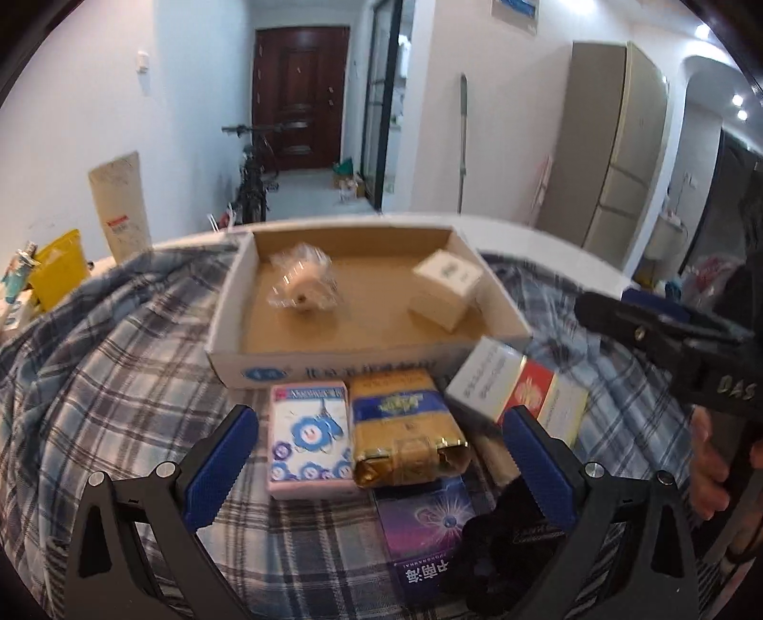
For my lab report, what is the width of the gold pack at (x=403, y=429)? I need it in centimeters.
Approximately 5.2 cm.
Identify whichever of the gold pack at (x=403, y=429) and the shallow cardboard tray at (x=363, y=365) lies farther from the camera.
The shallow cardboard tray.
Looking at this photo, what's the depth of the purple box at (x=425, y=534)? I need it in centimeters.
Approximately 11.6 cm.
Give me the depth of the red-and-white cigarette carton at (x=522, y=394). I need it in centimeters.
Approximately 15.9 cm.
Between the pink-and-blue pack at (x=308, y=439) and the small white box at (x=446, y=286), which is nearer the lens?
The pink-and-blue pack.
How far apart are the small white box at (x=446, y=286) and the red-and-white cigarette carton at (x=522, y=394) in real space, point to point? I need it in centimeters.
Approximately 11.2 cm.
